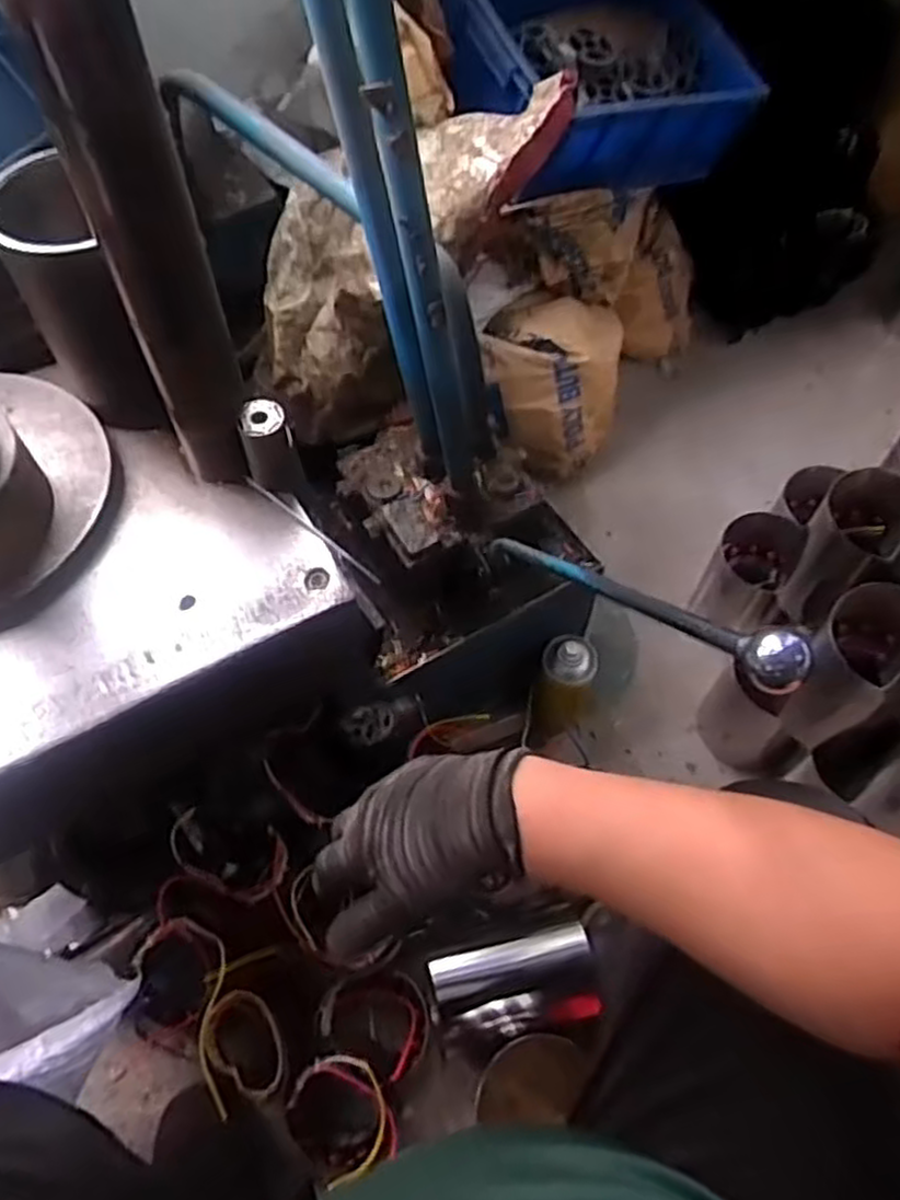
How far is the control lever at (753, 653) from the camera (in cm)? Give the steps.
Edge pixels: (492, 548), (811, 650)
Real size ≈ 22.2 cm
Apparent size = √((811 - 492)² + (650 - 548)²) = 335 px
Focal length ≈ 810 px
Distance = focal length × real size / apparent size = 810 × 22.2 / 335 = 53.7 cm
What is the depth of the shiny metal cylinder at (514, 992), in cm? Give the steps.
Edge pixels: (435, 1006), (593, 964)
Real size ≈ 16.9 cm
Apparent size = √((593 - 435)² + (1006 - 964)²) = 163 px
Distance = focal length × real size / apparent size = 810 × 16.9 / 163 = 84.0 cm
